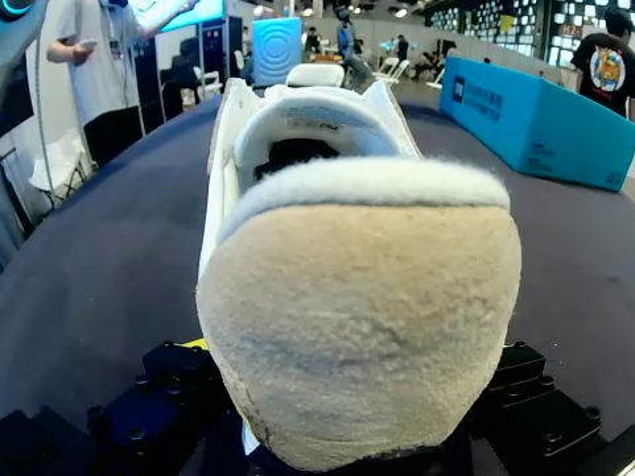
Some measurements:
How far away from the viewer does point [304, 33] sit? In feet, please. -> 8.7 ft
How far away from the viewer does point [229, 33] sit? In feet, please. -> 12.1 ft
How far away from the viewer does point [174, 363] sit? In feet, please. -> 0.2 ft
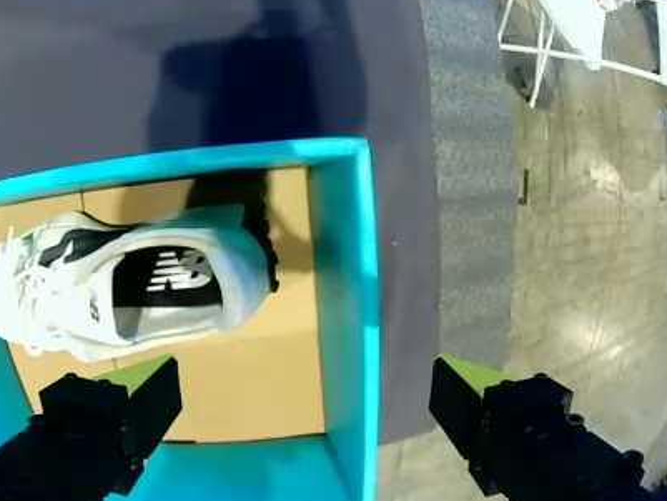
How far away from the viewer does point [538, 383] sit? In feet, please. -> 0.2 ft
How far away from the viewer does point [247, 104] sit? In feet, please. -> 0.9 ft
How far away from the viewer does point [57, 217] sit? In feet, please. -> 0.8 ft
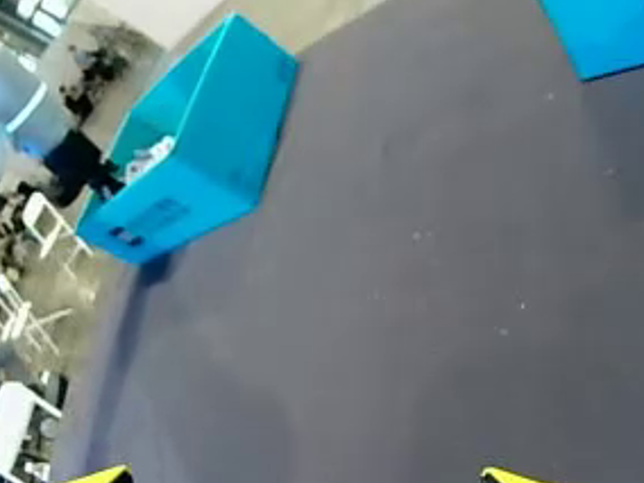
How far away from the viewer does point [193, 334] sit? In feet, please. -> 1.9 ft
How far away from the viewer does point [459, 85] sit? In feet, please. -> 1.5 ft
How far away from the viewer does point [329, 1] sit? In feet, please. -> 10.2 ft
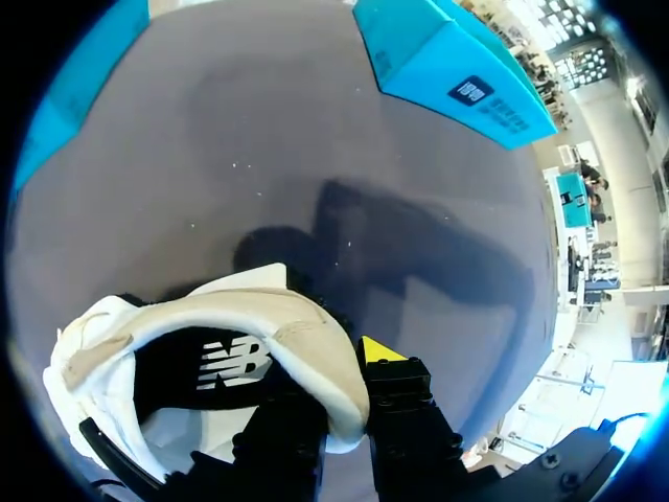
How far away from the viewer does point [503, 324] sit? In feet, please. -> 1.0 ft
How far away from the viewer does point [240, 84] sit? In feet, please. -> 0.5 ft
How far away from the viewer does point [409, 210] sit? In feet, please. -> 0.7 ft
